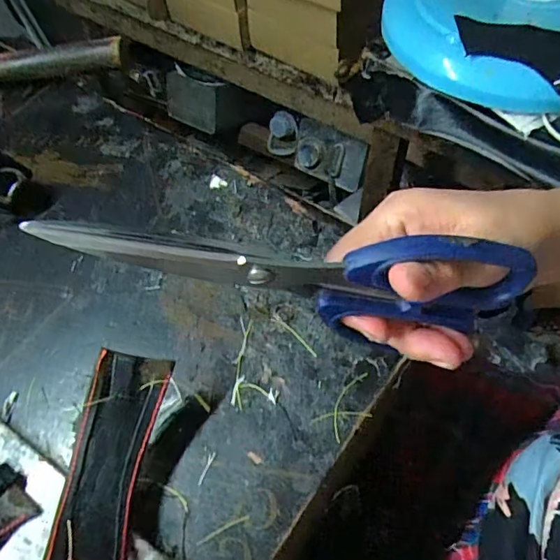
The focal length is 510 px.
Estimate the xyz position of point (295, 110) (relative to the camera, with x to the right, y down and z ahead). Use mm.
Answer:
(31, -337, 1015)

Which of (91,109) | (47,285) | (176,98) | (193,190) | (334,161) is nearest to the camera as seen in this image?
(47,285)

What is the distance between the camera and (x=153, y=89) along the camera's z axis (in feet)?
4.287

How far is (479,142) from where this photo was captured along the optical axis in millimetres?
564

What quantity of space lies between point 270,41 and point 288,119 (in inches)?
8.50

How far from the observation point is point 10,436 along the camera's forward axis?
0.262 meters

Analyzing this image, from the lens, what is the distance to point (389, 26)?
0.594 metres

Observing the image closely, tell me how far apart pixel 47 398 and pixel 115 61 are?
11.99 inches

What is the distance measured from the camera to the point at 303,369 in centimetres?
28.8

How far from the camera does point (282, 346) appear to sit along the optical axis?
0.978ft

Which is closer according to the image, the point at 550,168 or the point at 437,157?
the point at 550,168

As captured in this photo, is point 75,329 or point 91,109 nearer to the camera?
point 75,329

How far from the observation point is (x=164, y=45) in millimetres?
1163

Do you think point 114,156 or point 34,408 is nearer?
point 34,408

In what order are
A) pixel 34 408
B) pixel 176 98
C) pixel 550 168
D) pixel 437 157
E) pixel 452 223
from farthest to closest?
1. pixel 176 98
2. pixel 437 157
3. pixel 550 168
4. pixel 34 408
5. pixel 452 223

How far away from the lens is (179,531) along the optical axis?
0.811 feet

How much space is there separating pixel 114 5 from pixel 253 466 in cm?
126.0

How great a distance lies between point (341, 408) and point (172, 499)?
0.098 m

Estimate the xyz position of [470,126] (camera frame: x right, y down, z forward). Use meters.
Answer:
(0.212, -0.171, 0.567)

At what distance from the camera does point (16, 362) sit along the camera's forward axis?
1.006 feet

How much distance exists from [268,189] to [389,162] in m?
0.389

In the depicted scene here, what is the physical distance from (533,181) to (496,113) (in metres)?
0.083

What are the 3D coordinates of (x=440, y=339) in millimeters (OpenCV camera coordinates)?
(72, 27, 229)
